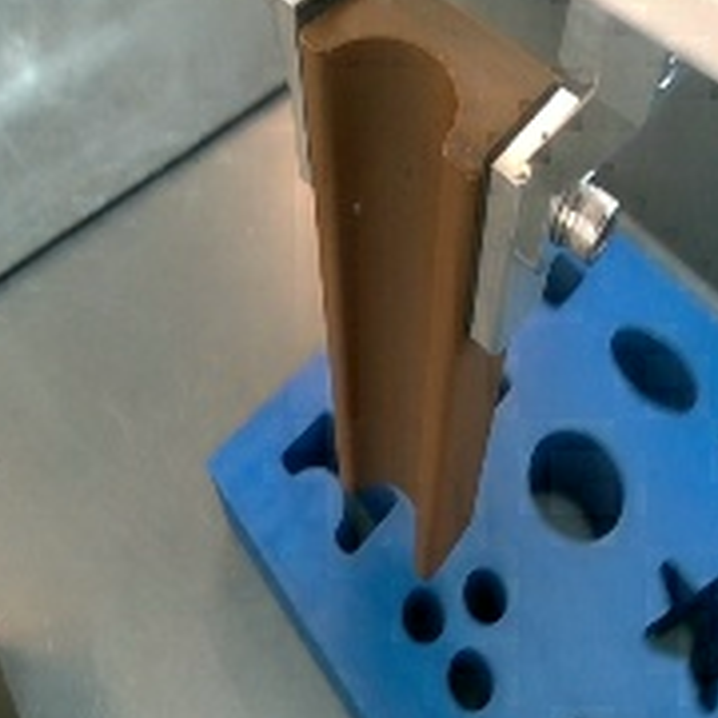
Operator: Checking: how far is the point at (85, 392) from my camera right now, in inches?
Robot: roughly 14.6 in
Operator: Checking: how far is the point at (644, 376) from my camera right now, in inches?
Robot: roughly 12.9 in
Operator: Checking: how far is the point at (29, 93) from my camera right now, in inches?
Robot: roughly 16.4 in
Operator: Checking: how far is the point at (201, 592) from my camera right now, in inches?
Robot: roughly 12.3 in
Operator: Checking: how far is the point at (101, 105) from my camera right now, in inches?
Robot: roughly 17.0 in
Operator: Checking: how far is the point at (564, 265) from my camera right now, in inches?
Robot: roughly 13.4 in
